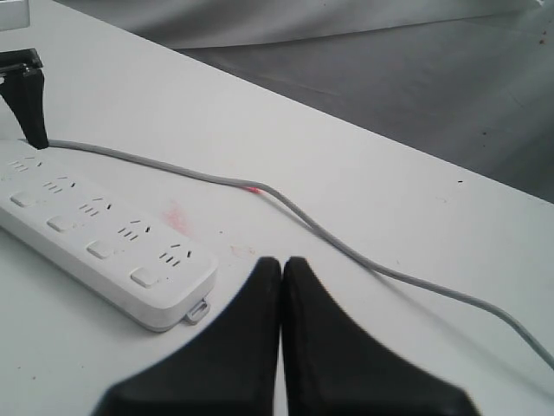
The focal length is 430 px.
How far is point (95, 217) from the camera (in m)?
0.339
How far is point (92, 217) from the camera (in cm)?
33.7
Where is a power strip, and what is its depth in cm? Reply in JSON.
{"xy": [144, 268], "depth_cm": 30.5}
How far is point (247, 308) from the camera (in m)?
0.086
